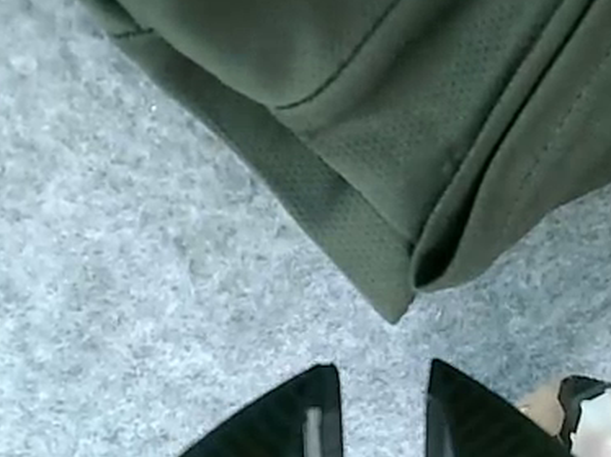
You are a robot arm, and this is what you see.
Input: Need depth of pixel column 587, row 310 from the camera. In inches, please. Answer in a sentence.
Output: From where the picture was taken, pixel column 587, row 310 is about 7.2 in away.
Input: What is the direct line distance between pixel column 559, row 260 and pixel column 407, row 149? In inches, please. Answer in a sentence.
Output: Between pixel column 559, row 260 and pixel column 407, row 149, the distance is 2.3 in.
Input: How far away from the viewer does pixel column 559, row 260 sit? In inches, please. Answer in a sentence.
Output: The z-distance from the camera to pixel column 559, row 260 is 6.8 in.
